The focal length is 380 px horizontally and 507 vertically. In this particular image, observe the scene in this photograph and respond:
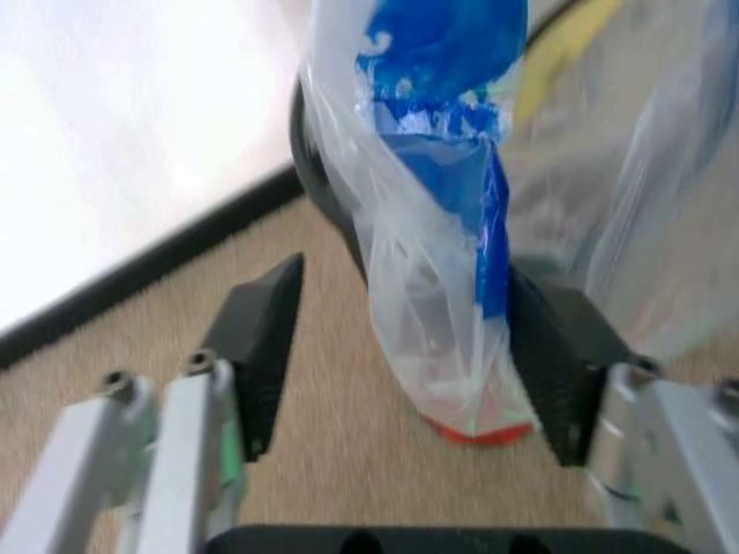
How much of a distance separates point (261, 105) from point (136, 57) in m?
0.157

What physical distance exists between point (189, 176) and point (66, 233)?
0.622 ft

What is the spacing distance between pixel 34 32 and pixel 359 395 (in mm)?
468

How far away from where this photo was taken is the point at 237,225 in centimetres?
58.1

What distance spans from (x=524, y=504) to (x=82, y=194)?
24.85 inches

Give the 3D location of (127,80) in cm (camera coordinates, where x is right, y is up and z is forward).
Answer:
(-30.1, 18.6, 46.0)

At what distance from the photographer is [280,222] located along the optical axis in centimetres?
58.1

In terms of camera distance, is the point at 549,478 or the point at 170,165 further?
the point at 170,165

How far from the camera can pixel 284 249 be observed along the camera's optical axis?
55.2 cm

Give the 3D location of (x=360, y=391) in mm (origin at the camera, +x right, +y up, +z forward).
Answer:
(-10, -99, 441)

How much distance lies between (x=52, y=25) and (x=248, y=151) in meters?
0.243

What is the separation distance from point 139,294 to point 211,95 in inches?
10.48

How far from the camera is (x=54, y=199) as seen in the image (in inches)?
20.17

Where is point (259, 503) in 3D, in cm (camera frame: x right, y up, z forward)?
(-12.2, -18.7, 41.4)

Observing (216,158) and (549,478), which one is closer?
(549,478)

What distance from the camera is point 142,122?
1.629 feet

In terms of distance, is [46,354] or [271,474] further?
[46,354]

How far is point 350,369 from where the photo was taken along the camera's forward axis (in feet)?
1.486

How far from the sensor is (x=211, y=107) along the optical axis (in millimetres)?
517

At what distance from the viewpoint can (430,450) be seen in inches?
15.65

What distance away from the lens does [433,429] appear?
0.404 meters
